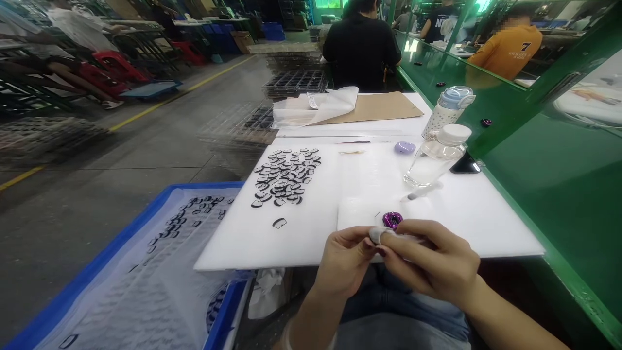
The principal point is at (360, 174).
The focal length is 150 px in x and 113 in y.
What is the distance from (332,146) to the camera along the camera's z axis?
1.491 feet

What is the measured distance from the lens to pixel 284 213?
30.6 centimetres

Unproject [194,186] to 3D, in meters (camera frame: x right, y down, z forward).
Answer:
(-0.621, 0.059, 0.576)

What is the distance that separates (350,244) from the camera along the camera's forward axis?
0.19 m

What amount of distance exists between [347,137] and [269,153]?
239mm

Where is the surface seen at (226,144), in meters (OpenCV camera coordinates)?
(-0.742, -0.218, 0.851)

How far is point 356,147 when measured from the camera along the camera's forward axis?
1.482ft

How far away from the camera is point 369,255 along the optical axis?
175 millimetres

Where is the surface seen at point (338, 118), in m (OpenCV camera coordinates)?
(-0.085, -0.284, 0.585)

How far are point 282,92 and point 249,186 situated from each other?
1.11 meters

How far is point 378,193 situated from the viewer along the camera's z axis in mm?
334

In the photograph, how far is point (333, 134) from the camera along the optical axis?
0.52m

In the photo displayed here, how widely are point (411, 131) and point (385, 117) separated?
13.6 centimetres

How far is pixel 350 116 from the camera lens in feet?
1.97

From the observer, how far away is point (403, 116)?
0.61 metres
